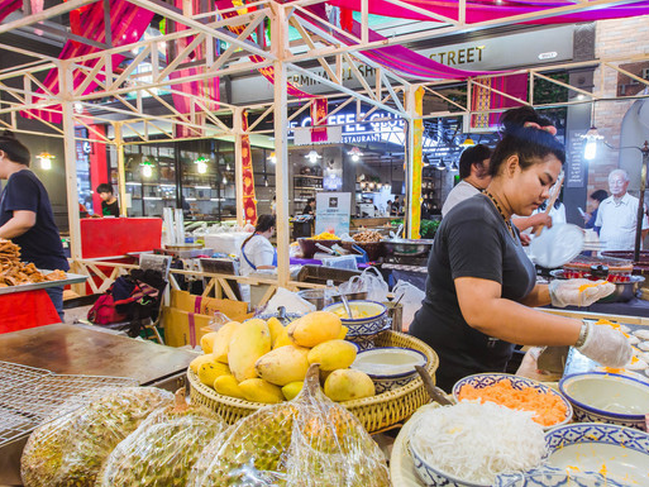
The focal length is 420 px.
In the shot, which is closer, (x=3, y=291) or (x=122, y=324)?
(x=3, y=291)

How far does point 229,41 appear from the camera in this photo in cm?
444

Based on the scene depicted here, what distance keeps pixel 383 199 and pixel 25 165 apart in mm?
13937

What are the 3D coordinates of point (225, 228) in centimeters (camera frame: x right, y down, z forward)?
(-234, -36, 1099)

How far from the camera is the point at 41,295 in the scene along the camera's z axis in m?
3.33

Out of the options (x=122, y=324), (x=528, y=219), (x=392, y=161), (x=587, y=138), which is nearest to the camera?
(x=528, y=219)

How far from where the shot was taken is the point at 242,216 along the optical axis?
1090cm

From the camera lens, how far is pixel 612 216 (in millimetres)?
6369

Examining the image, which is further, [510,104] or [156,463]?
[510,104]

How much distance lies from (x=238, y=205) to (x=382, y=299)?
896cm

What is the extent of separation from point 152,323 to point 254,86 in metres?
9.72

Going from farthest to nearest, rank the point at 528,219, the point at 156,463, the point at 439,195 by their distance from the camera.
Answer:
1. the point at 439,195
2. the point at 528,219
3. the point at 156,463

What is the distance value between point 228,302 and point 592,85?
792cm

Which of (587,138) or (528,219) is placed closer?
(528,219)

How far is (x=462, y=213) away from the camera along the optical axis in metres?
1.52

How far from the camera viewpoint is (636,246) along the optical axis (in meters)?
3.07

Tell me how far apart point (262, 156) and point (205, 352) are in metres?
16.9

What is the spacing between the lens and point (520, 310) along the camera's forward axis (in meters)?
1.33

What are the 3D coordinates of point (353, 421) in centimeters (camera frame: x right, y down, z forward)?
(6, 36, 84)

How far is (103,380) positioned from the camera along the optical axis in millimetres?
1548

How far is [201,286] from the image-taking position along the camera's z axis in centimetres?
634

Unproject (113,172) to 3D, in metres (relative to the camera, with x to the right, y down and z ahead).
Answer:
(-7.72, -2.63, 17.45)

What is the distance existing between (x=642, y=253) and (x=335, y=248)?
13.7 ft
